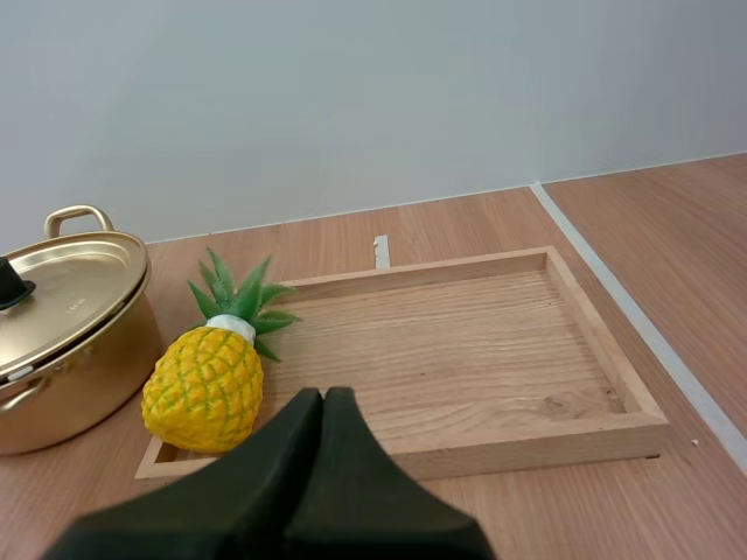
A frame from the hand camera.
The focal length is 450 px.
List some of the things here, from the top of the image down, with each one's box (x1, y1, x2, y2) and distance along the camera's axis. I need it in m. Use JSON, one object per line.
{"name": "gold metal pot", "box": [0, 206, 162, 454], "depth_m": 0.253}
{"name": "wooden tray", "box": [137, 247, 668, 480], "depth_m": 0.270}
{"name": "yellow toy pineapple", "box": [142, 250, 299, 453], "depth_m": 0.217}

